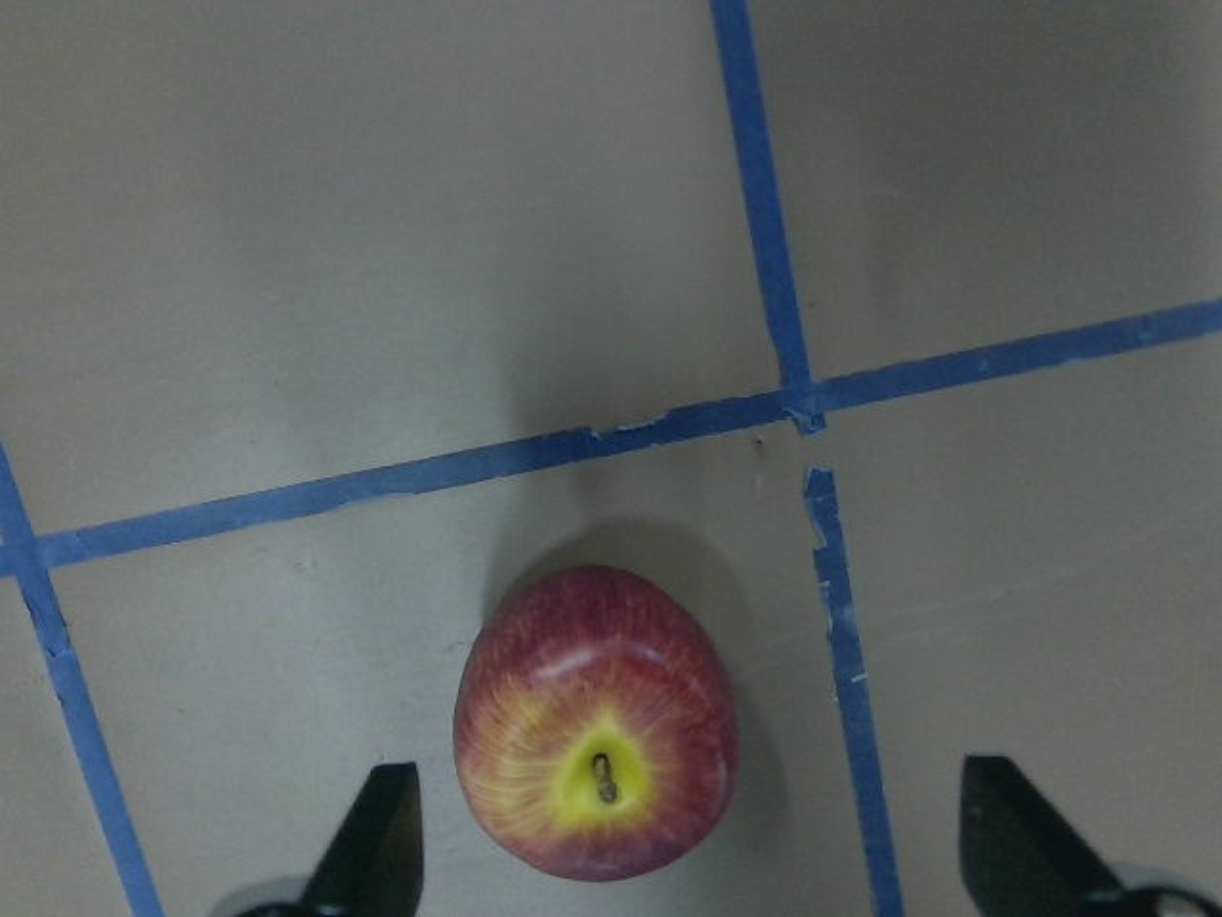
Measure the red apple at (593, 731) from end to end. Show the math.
True span ≈ 7.8 cm
Endpoints: (579, 567), (607, 879)
Span in pixels = √((607 − 579)² + (879 − 567)²) = 313 px
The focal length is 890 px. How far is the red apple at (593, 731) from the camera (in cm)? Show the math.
Distance from the camera = focal length × true span / span in pixels = 890 × 7.8 / 313 = 22.2 cm
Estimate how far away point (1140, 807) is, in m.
0.291
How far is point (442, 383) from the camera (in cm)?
26.0
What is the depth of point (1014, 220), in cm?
25.4
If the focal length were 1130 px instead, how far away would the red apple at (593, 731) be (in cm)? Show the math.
Distance from the camera = focal length × true span / span in pixels = 1130 × 7.8 / 313 = 28.2 cm
